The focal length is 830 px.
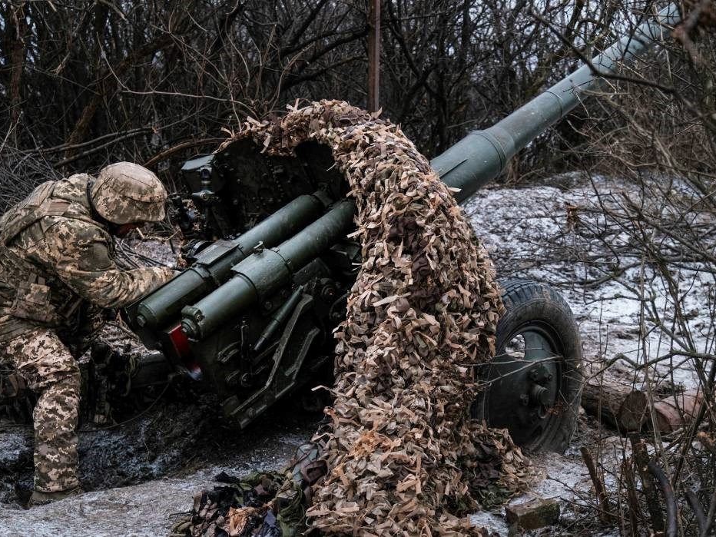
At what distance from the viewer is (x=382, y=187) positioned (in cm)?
416

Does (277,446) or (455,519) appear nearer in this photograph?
(455,519)

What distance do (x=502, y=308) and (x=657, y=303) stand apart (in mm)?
4658

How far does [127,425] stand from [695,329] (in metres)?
5.10

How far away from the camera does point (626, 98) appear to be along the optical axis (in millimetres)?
3890

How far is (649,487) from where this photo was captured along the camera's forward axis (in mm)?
3067

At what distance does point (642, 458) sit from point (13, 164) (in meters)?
6.54

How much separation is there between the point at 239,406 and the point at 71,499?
0.96 meters

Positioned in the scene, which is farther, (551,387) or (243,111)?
(243,111)

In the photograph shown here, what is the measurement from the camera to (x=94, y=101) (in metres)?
8.65

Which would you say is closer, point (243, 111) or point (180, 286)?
point (180, 286)

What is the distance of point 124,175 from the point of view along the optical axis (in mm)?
4636

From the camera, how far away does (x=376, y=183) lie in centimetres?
418

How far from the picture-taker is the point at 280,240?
15.6 feet

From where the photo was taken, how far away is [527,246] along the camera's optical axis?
909cm

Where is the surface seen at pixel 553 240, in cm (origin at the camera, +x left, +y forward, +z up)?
(-214, 908, 30)

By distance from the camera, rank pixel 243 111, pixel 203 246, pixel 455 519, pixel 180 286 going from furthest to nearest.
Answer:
pixel 243 111
pixel 203 246
pixel 180 286
pixel 455 519

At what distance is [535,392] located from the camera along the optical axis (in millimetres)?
4666

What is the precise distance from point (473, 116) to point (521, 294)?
7.02 meters

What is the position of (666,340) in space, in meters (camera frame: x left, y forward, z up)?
(-2.57, 6.91, -0.60)

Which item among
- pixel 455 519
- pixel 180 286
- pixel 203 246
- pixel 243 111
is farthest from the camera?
pixel 243 111

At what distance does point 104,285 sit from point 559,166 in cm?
863

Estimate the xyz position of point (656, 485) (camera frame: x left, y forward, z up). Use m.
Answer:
(-1.22, 3.40, -0.89)
